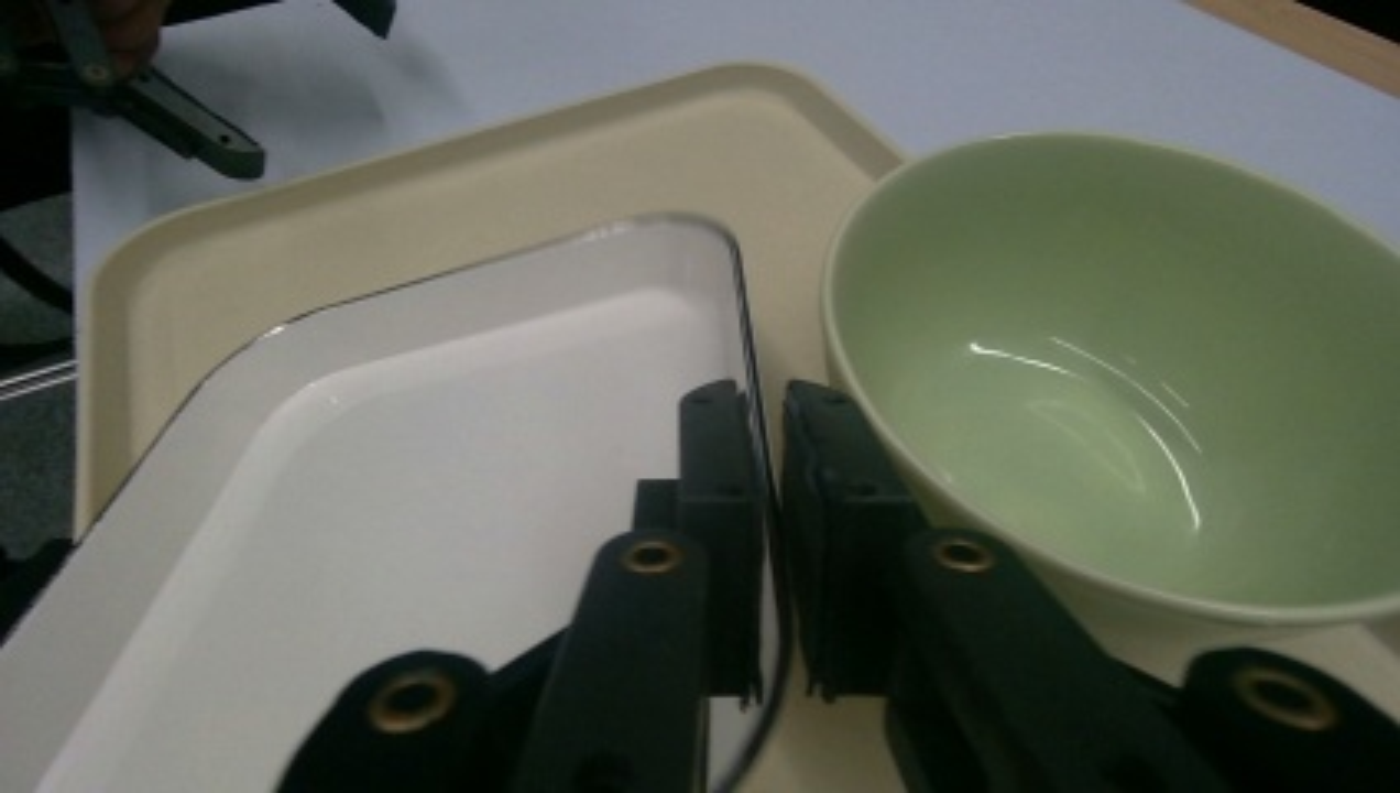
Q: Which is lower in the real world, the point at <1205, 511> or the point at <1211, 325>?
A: the point at <1205, 511>
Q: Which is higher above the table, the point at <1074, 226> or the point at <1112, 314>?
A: the point at <1074, 226>
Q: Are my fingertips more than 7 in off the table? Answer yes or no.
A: no
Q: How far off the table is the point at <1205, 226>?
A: ~2.1 in
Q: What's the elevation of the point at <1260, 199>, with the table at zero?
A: ~2.5 in
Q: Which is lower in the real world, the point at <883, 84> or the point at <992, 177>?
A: the point at <883, 84>
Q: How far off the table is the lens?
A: ~6.6 in
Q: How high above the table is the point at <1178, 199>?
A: ~2.3 in
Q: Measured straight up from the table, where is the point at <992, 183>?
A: ~2.2 in
